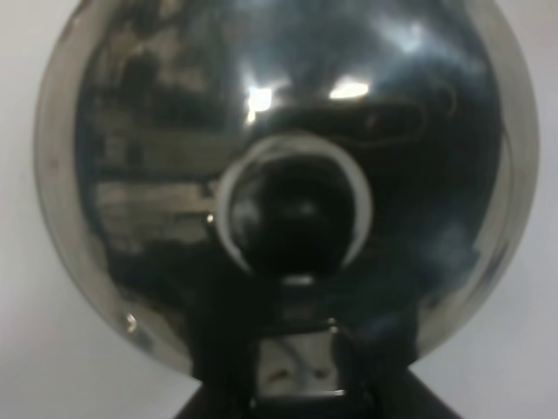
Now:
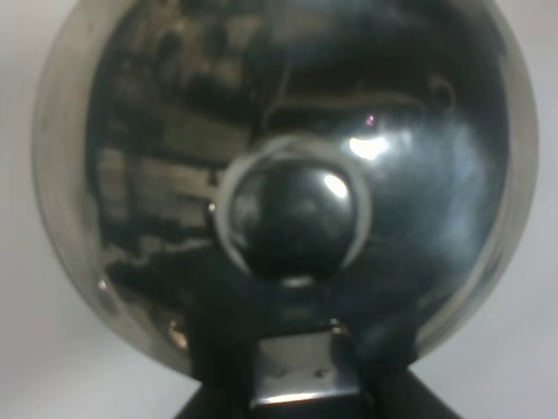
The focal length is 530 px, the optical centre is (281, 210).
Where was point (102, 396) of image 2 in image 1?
out of view
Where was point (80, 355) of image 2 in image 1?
[178, 387]
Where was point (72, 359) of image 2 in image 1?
[171, 391]
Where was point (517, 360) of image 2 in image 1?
out of view
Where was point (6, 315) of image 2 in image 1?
[103, 357]
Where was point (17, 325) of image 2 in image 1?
[114, 365]
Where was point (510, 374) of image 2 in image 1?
out of view
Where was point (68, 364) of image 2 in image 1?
[168, 397]
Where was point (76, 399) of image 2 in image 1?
out of view
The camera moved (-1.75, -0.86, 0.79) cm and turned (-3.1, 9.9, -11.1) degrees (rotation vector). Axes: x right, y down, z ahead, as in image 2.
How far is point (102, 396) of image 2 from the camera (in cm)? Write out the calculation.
In image 1: out of view, so can't triangulate
Depth ≈ 26.4 cm
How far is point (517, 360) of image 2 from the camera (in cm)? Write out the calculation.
In image 1: out of view, so can't triangulate
Depth ≈ 28.6 cm
